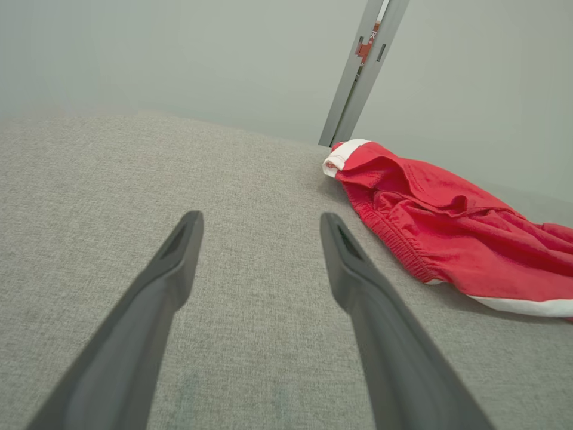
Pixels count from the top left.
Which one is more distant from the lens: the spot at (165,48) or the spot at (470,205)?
Farther: the spot at (165,48)
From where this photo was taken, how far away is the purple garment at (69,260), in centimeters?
The camera can't see the purple garment from here.
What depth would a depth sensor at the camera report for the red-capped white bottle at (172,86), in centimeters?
No red-capped white bottle in view, so I can't say.
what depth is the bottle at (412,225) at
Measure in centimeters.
This photo doesn't show any bottle.
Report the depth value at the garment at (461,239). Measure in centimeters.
The camera is 26.7 centimeters from the garment at (461,239).
